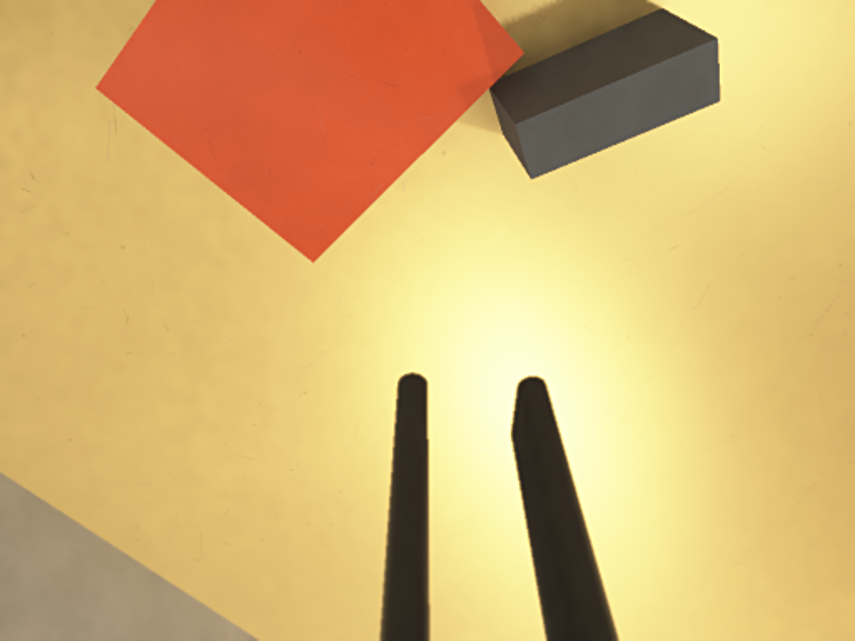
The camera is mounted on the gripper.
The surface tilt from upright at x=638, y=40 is 0°.
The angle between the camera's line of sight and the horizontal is 49°.
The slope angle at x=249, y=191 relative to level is 11°.
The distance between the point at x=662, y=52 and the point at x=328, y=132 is 4in.
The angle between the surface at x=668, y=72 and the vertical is 90°.
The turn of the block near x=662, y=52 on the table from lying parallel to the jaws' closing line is 22°.
